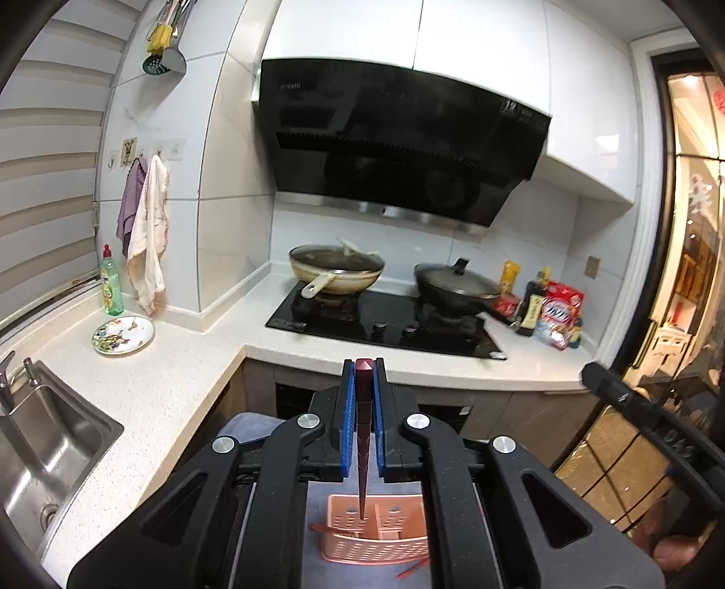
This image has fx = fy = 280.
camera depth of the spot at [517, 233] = 44.5 in
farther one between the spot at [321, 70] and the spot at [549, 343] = the spot at [549, 343]
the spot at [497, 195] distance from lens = 36.1 in
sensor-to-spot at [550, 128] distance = 24.2 in
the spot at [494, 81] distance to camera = 22.8 in
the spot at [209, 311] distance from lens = 27.5 in
